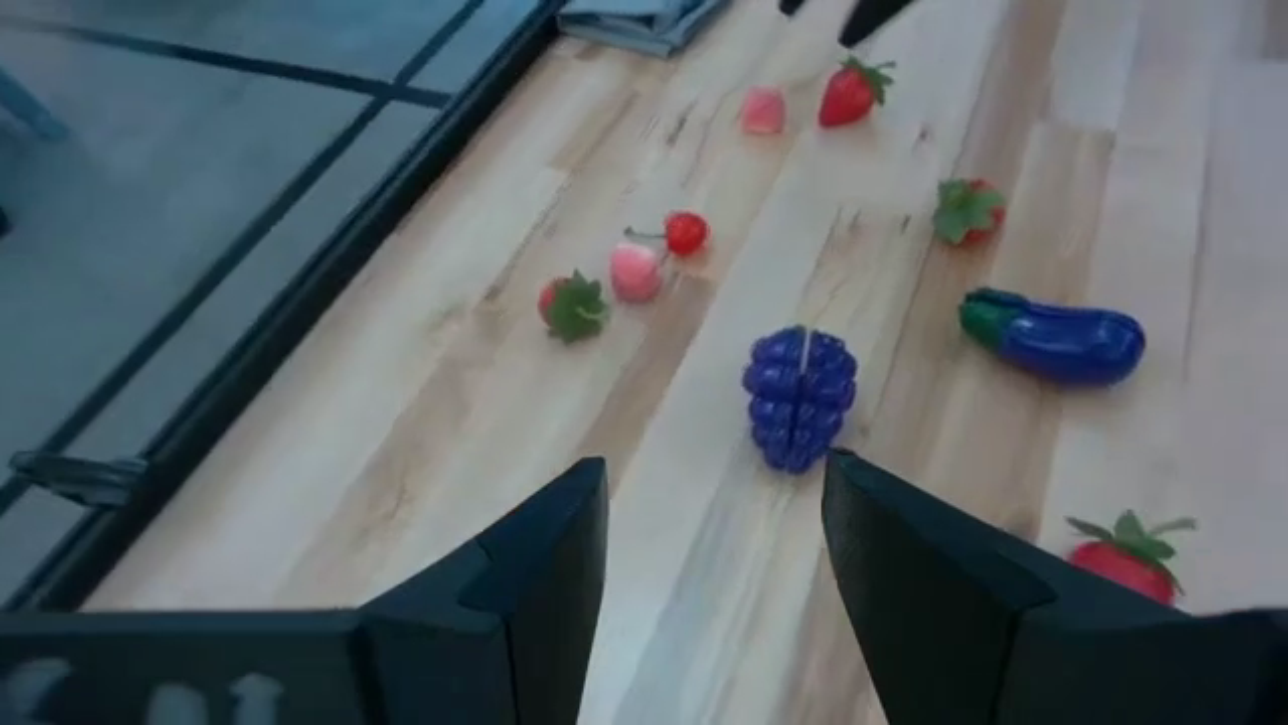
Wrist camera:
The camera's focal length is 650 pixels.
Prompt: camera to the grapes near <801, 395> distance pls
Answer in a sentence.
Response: From where the picture was taken, the grapes near <801, 395> is about 27.7 cm away.

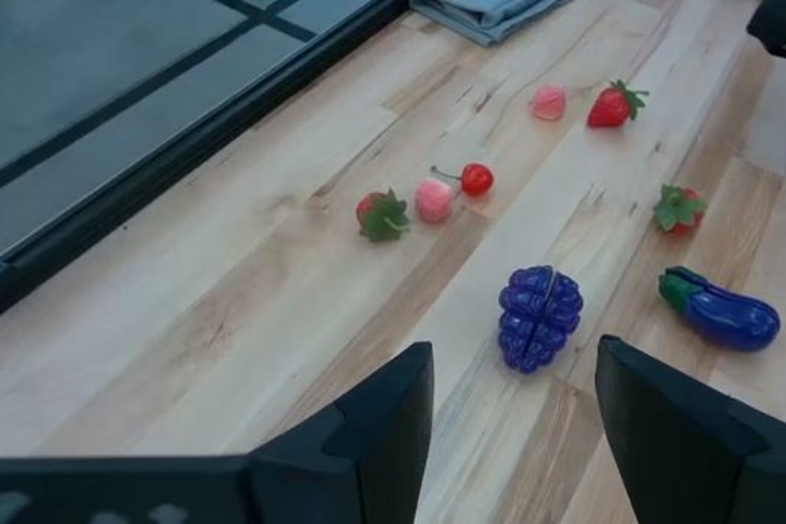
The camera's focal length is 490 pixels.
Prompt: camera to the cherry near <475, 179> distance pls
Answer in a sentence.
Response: From where the picture was taken, the cherry near <475, 179> is about 36.6 cm away.

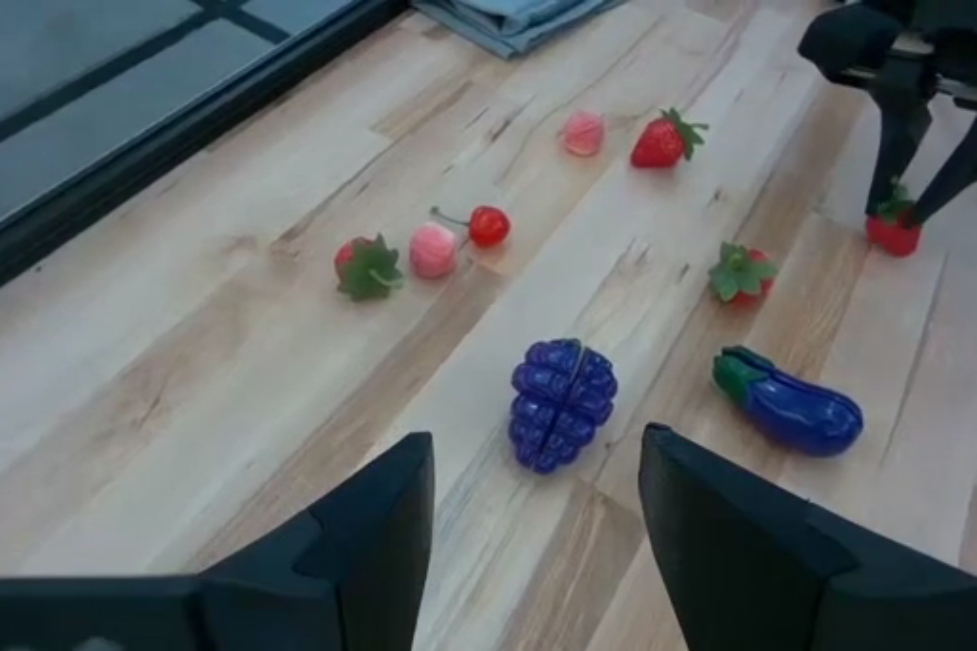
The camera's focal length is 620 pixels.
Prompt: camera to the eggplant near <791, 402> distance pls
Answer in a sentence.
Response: From where the picture was taken, the eggplant near <791, 402> is about 30.2 cm away.

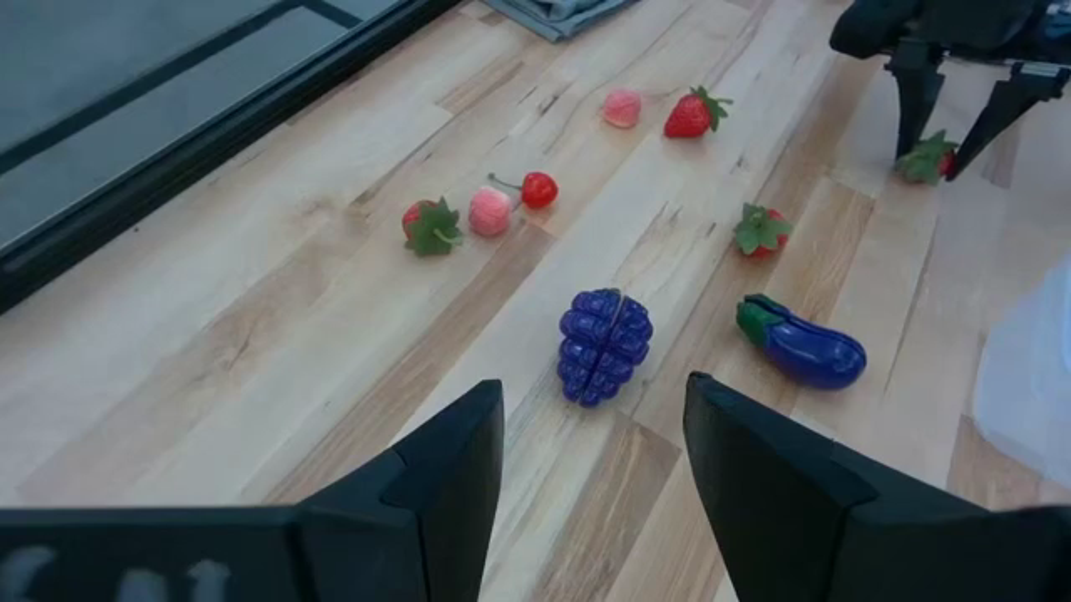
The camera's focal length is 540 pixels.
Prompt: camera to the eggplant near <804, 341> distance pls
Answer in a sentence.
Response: From where the picture was taken, the eggplant near <804, 341> is about 30.4 cm away.

